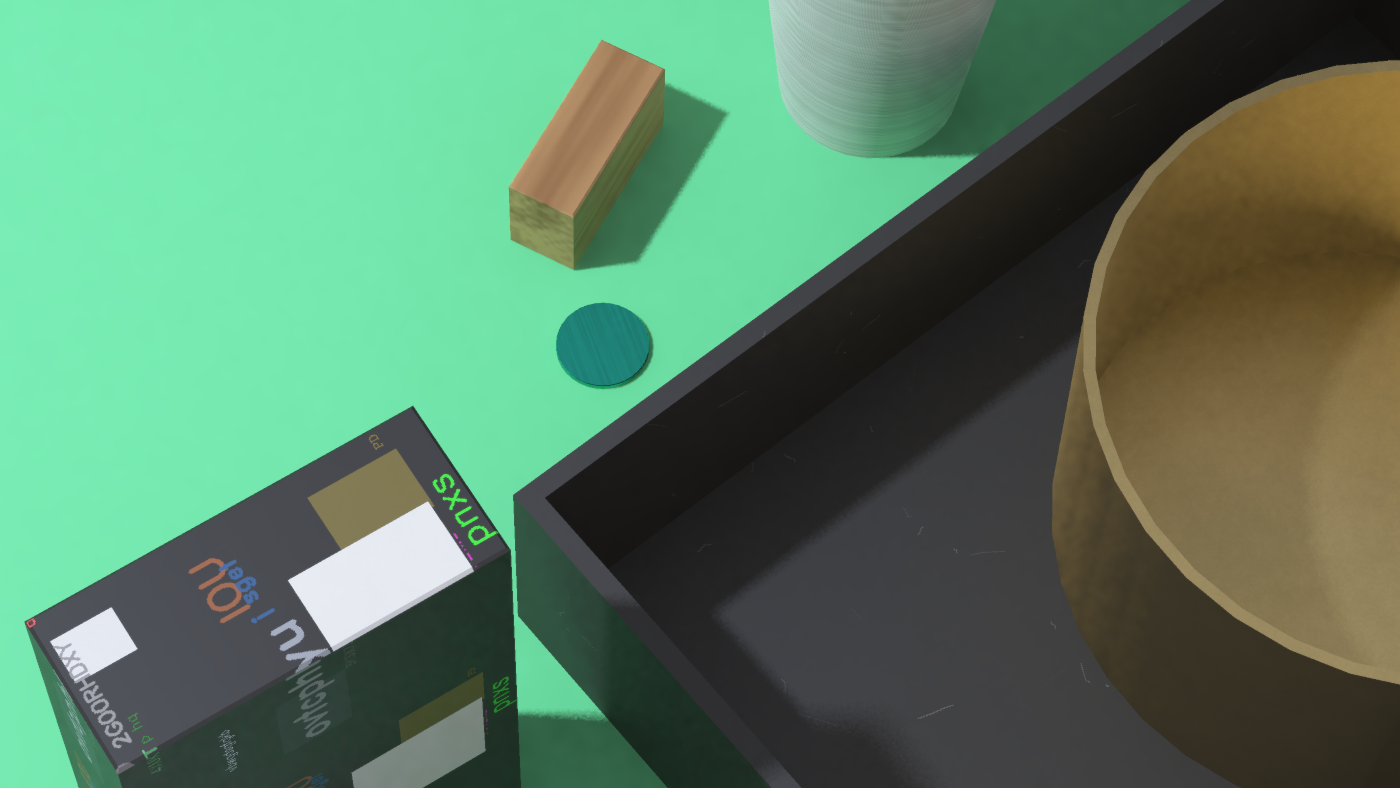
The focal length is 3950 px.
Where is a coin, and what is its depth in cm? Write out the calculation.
Pixel: (602, 345)
Edge pixels: (556, 346), (649, 346)
Size in the image = 649 - 556 = 93 px
Real size: about 2.5 cm
Distance = focal length * real size / size in the image = 3950 * 2.5 / 93 = 106.2 cm
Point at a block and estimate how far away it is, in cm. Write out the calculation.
Pixel: (587, 154)
Edge pixels: (529, 248), (644, 60)
Size in the image = sqrt((644 - 529)^2 + (248 - 60)^2) = 220 px
Real size: about 5.9 cm
Distance = focal length * real size / size in the image = 3950 * 5.9 / 220 = 105.9 cm
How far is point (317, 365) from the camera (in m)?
1.055
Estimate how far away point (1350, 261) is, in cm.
106.9
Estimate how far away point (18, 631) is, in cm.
101.9
